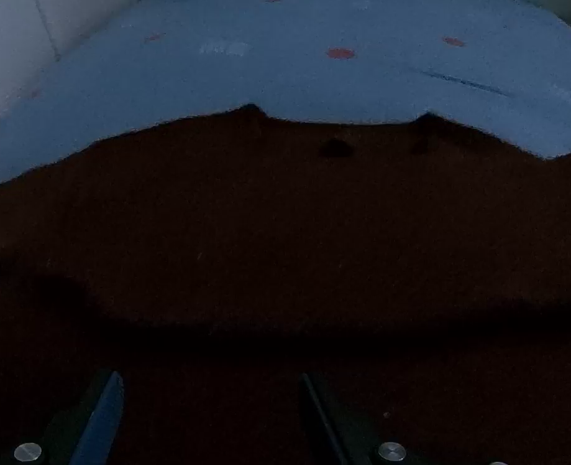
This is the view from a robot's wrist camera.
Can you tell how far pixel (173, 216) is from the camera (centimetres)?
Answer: 26.1 centimetres
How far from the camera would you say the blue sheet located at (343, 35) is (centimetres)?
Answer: 59.3 centimetres
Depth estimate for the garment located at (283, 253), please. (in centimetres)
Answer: 22.8 centimetres
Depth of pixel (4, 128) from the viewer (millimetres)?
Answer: 487 millimetres
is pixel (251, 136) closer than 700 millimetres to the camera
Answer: yes
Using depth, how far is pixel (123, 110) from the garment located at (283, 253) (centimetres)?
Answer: 33.5 centimetres
